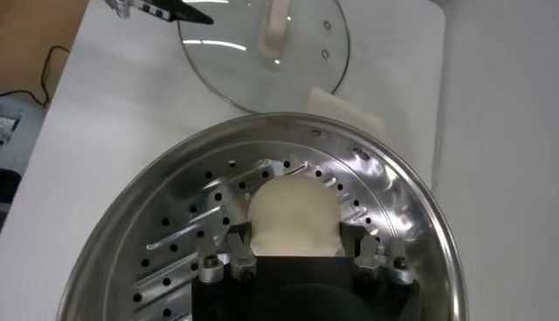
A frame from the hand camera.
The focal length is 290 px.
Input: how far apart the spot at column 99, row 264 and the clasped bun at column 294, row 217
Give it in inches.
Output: approx. 5 inches
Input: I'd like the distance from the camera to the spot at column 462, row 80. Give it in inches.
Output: approx. 20 inches
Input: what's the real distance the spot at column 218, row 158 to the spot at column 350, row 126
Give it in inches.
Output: approx. 5 inches
